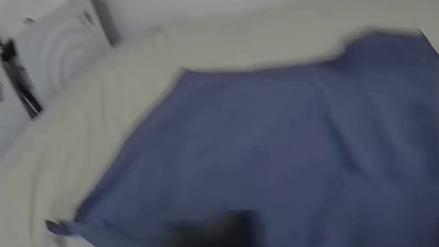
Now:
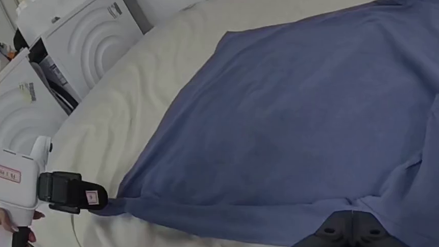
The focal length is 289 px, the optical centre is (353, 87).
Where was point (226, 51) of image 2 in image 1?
[179, 89]
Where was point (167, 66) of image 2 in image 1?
[126, 91]
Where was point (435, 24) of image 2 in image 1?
[368, 92]
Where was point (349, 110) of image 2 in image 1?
[275, 172]
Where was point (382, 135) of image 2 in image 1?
[298, 201]
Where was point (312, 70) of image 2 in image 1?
[251, 125]
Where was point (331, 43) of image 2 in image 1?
[272, 99]
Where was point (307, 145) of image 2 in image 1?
[235, 200]
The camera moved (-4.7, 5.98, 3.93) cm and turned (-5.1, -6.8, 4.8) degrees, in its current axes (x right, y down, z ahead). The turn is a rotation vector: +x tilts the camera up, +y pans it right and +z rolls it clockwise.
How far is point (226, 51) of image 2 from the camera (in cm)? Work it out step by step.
Same point in image 1: (179, 89)
Lens distortion: too large to triangulate
Depth by eye ~ 58.9 cm
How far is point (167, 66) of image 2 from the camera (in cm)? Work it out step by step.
Same point in image 1: (126, 91)
Lens distortion: too large to triangulate
Depth by eye ~ 68.2 cm
